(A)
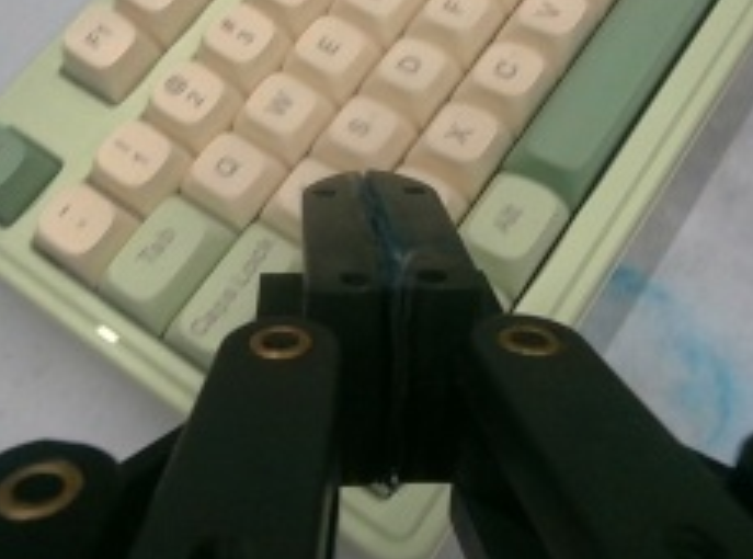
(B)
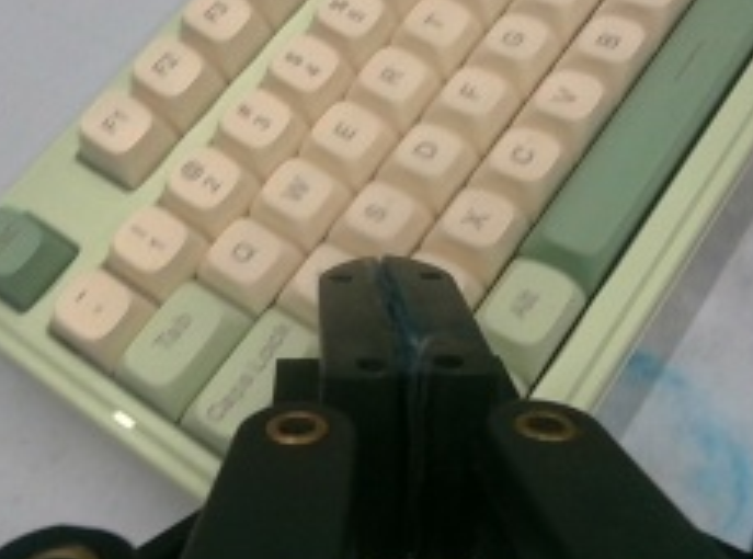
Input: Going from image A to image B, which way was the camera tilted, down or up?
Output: up
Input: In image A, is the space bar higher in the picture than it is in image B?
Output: yes
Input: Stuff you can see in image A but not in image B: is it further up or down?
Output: down
